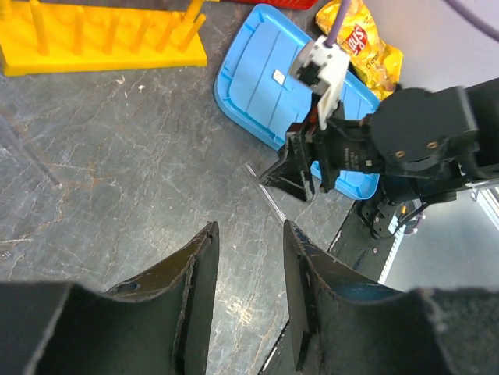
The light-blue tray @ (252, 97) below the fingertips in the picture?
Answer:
no
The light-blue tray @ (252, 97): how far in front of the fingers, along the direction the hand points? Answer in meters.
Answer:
0.321 m
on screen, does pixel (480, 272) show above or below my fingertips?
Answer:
below
